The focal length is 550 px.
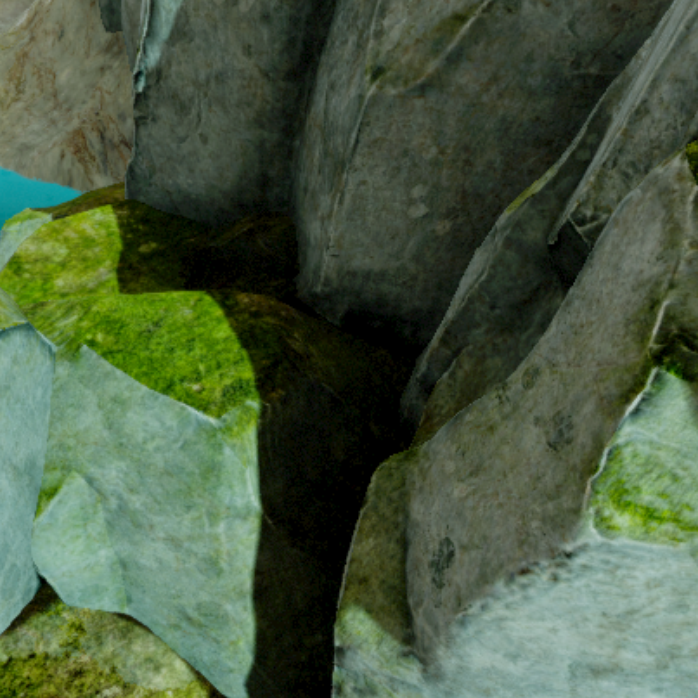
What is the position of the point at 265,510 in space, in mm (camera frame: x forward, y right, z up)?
(3922, -620, -1187)

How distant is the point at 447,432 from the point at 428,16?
3.40 meters

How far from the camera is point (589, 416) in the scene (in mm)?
2325

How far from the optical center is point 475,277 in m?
4.42

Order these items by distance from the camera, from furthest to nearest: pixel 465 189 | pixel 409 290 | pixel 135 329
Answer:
pixel 409 290 → pixel 465 189 → pixel 135 329

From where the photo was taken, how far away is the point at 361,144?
17.0ft

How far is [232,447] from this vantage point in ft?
12.4

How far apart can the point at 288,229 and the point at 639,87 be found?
443 centimetres

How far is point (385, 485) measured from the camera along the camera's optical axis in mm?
3341

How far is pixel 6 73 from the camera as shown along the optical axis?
24.9 meters

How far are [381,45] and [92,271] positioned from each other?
4250 mm

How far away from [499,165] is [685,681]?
412 centimetres

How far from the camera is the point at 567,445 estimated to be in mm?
2374

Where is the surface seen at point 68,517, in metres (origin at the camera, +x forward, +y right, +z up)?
(3.88, -2.14, -1.28)

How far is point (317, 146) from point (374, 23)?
1.33 metres

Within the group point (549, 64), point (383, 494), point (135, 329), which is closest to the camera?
point (383, 494)

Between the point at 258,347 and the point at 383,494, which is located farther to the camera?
the point at 258,347

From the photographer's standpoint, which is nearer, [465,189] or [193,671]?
[193,671]

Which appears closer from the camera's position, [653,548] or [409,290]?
[653,548]

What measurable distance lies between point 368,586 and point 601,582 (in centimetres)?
136

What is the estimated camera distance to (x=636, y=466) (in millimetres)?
2180

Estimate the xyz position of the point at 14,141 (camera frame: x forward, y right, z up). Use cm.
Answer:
(2398, -1506, 928)

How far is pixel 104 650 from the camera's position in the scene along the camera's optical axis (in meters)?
3.77
